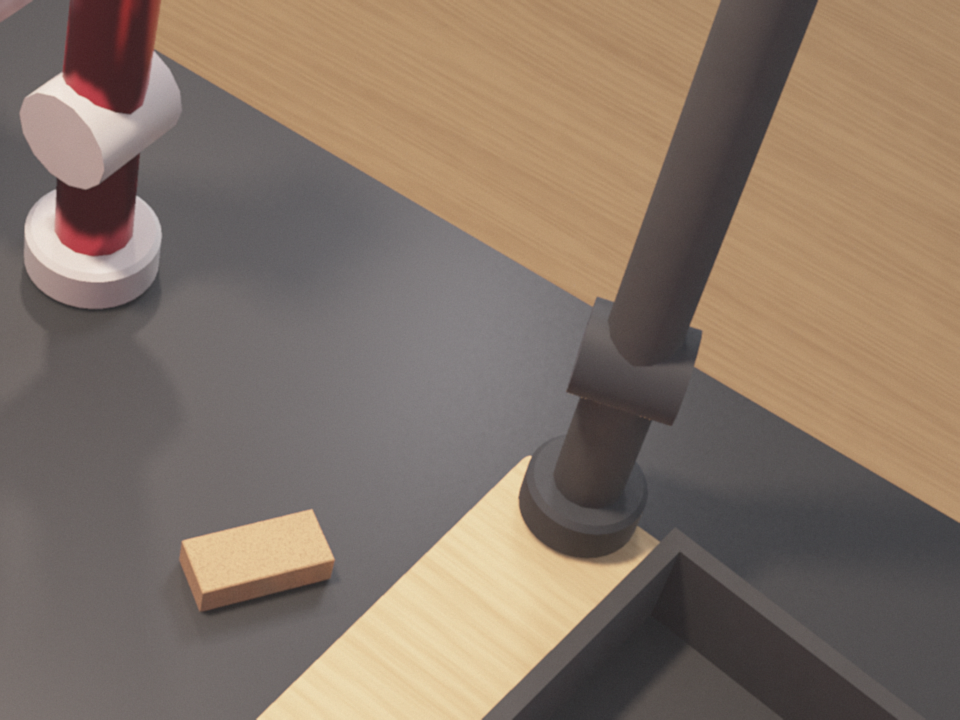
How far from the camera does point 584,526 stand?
131.9cm

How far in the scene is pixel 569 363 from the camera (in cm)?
145.0

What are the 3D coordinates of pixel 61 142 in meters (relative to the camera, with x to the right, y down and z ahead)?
(-0.260, -0.135, 1.299)

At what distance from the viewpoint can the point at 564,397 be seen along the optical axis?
4.691 ft

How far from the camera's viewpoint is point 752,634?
1267 millimetres

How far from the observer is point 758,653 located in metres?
1.27

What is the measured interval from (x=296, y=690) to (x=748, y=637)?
27.6 centimetres

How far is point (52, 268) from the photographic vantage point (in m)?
1.38

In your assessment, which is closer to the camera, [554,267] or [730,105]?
[730,105]

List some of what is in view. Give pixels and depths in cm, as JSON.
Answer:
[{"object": "box", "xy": [256, 560], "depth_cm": 127.2}]

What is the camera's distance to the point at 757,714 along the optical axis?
1291 mm

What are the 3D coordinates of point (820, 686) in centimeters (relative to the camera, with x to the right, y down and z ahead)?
(20.4, 19.6, 125.1)

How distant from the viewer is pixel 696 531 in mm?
1378

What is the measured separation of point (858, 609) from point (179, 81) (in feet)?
2.07

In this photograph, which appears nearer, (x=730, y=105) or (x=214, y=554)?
(x=730, y=105)

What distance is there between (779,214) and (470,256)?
1.46 meters

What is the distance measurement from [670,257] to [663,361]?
8.5cm

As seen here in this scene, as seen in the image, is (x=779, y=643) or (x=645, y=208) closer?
(x=779, y=643)
